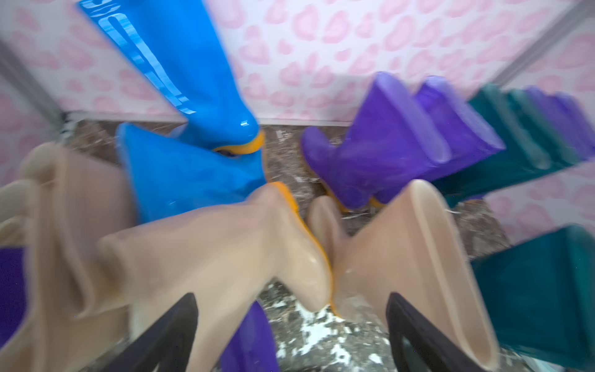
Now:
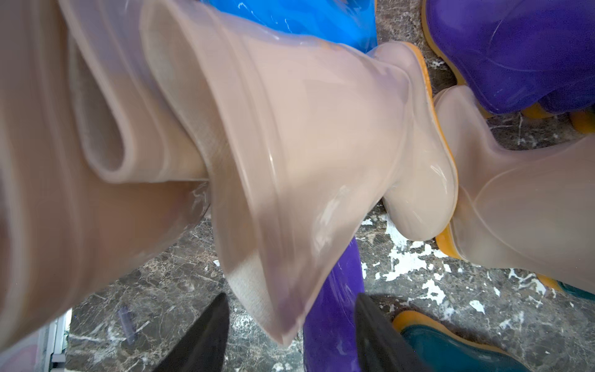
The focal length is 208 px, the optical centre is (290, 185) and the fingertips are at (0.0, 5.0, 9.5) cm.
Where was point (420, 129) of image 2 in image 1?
[289, 234]
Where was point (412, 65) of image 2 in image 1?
[276, 197]
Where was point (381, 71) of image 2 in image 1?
[251, 211]
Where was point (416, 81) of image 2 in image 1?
[281, 207]
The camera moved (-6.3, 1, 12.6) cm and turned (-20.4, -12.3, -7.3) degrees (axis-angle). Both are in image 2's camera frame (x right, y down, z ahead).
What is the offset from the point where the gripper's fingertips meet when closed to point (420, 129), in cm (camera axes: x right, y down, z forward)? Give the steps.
Match in image 1: (289, 234)
Lens distortion: small
Corrected for the turn = (289, 234) rotated by (20.4, 12.3, 7.3) degrees = (333, 161)
Disparity in x = 333 − 420 = -87 px
Pixels from centre = 333 − 290 = 43 px
Depth = (focal length × move right − pixels from centre × move ahead) / disparity = (208 × (-6.3) − 43 × 12.6) / (-87) = (-1310.4 − 541.8) / (-87) = -1852.2 / (-87) = 21.3 cm
Right of the camera ≈ 13.3 cm
Down from the camera ≈ -5.4 cm
Offset = (right, down, depth) − fingertips = (13.3, -5.4, 21.3) − (0.0, 5.0, 9.5) = (13.3, -10.4, 11.8) cm
Between the fingers? no
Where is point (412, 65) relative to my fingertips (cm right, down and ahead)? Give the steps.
Match in image 1: (276, 197)
Lens distortion: small
Corrected for the turn = (276, 197) rotated by (20.4, 12.3, 7.3) degrees = (325, 122)
Disparity in x = 325 − 412 = -87 px
Pixels from centre = 325 − 290 = 35 px
Depth = (focal length × move right − pixels from centre × move ahead) / disparity = (208 × (-6.3) − 35 × 12.6) / (-87) = (-1310.4 − 441) / (-87) = -1751.4 / (-87) = 20.1 cm
Right of the camera ≈ 11.8 cm
Down from the camera ≈ -10.9 cm
Offset = (right, down, depth) − fingertips = (11.8, -10.9, 20.1) − (0.0, 5.0, 9.5) = (11.8, -15.9, 10.6) cm
Between the fingers? no
